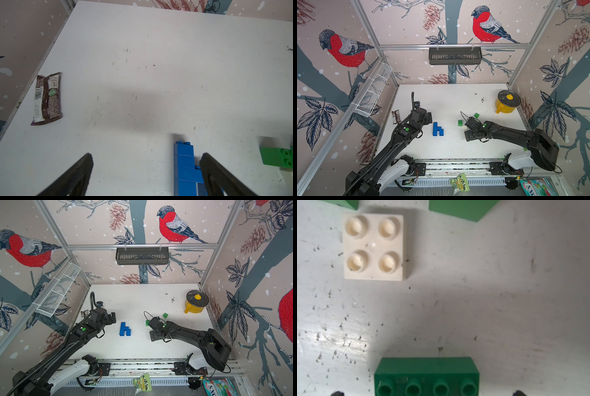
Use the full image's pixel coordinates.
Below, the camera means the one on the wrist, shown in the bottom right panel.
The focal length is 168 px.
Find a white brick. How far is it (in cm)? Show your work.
Position in the image: (374, 246)
Endpoints: (343, 245), (403, 248)
Span in the image = sqrt((403 - 343)**2 + (248 - 245)**2) = 60 px
Actual span ~ 3.2 cm
Depth = focal length * actual span / span in the image = 168 * 3.2 / 60 = 9.0 cm
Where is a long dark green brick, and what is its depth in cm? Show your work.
Position in the image: (426, 391)
Endpoints: (374, 392), (478, 390)
Span in the image = sqrt((478 - 374)**2 + (392 - 390)**2) = 104 px
Actual span ~ 6.0 cm
Depth = focal length * actual span / span in the image = 168 * 6.0 / 104 = 9.7 cm
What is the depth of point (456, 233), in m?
0.107
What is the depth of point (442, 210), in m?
0.100
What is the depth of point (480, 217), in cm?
9.7
